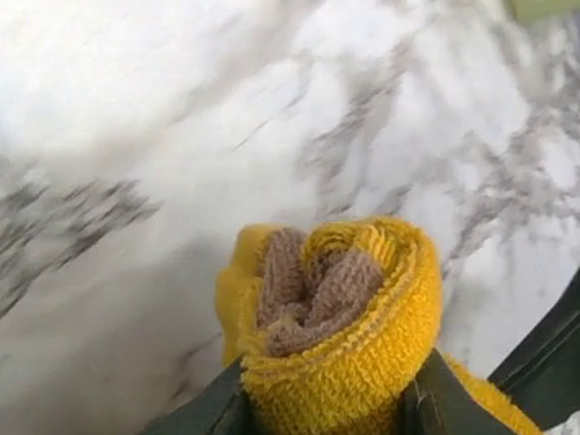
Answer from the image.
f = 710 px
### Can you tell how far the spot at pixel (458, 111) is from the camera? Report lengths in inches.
Looks like 15.5 inches.

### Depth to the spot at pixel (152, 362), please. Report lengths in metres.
That's 0.197 metres.

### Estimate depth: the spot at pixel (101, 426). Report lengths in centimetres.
About 18.1 centimetres from the camera.

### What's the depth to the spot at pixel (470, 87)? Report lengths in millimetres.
Roughly 415 millimetres.

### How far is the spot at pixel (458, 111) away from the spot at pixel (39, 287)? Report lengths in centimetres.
About 27.8 centimetres, straight-line.

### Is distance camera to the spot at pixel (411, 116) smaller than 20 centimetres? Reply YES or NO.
NO

